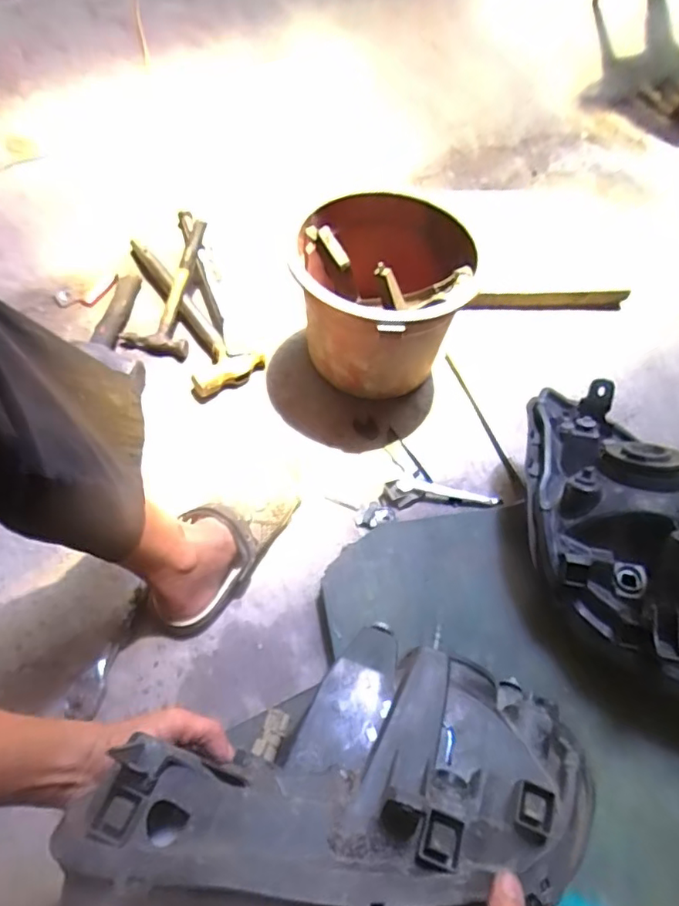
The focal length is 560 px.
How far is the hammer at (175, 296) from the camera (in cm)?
91.7
